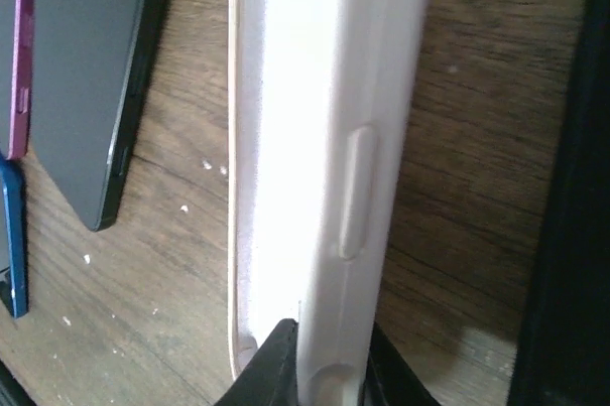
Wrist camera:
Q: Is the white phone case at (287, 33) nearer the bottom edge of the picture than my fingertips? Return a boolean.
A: False
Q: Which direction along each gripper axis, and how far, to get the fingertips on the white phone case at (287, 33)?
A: Left 0.4 inches / up 2.7 inches / forward 1.3 inches
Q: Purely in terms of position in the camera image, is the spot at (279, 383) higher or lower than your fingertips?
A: Lower
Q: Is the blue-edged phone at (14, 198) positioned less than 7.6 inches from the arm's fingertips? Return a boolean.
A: False
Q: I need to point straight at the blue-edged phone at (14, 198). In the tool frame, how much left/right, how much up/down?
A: Left 7.6 inches / down 1.2 inches
